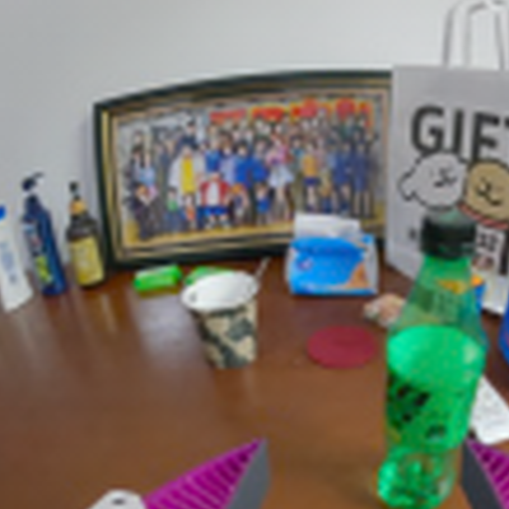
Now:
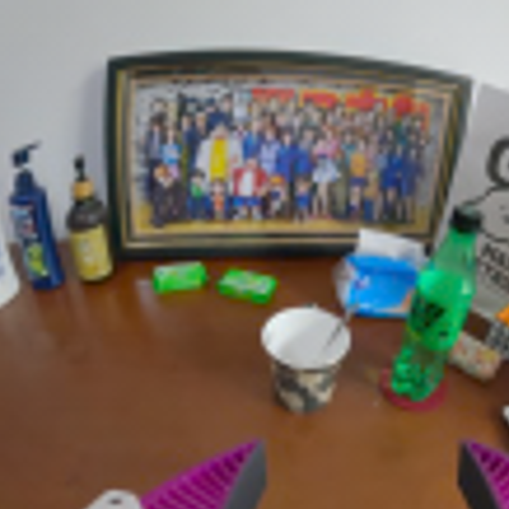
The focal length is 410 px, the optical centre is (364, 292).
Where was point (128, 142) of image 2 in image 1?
[115, 170]
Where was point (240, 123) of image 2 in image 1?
[202, 143]
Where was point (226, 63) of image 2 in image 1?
[184, 94]
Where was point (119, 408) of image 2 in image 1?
[82, 368]
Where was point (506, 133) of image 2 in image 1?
[421, 102]
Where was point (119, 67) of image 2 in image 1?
[102, 109]
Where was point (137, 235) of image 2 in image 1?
[127, 248]
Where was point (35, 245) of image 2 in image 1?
[41, 255]
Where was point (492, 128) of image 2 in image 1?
[409, 101]
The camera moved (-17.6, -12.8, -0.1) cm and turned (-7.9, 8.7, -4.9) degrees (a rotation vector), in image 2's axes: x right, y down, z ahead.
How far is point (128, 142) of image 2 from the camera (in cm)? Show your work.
Match in image 1: (115, 170)
Lens distortion: too large to triangulate
Estimated depth ≈ 54.7 cm
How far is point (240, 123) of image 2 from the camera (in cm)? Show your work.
Match in image 1: (202, 143)
Lens distortion: too large to triangulate
Estimated depth ≈ 59.6 cm
